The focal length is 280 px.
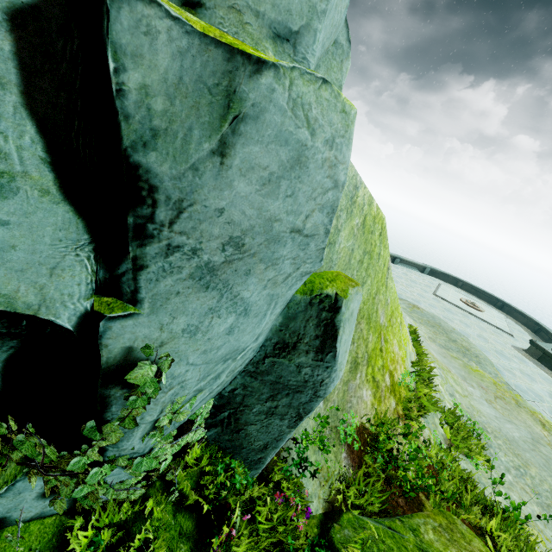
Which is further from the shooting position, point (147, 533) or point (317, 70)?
point (317, 70)

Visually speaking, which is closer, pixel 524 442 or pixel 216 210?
pixel 216 210

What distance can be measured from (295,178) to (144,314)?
148 cm

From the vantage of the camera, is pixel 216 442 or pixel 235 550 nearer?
pixel 235 550

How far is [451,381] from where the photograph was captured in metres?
9.30

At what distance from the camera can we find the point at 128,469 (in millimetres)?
2777

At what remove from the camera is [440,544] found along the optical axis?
3.62 meters

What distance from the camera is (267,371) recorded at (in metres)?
3.28

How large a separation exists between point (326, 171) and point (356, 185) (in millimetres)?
3202

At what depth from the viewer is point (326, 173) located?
85.1 inches

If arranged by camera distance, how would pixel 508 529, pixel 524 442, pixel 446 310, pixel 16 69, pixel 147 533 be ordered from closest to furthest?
1. pixel 16 69
2. pixel 147 533
3. pixel 508 529
4. pixel 524 442
5. pixel 446 310

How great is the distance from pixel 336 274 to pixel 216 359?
1703mm

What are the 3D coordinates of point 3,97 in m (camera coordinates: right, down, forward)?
(-1.52, -1.00, 1.54)

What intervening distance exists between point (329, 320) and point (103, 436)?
92.2 inches

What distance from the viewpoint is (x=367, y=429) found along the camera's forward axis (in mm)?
4879

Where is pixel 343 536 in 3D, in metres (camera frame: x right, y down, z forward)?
(0.88, 3.38, 3.58)

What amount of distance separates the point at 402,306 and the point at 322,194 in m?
15.4

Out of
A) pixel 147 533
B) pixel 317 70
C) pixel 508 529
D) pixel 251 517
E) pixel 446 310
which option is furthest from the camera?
pixel 446 310

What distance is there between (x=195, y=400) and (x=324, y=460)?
2888 millimetres

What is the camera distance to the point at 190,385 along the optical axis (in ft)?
8.52

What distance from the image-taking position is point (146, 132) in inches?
62.6

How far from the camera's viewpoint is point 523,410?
981cm

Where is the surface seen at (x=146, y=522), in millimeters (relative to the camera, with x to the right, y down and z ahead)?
(-1339, 2541, 2848)
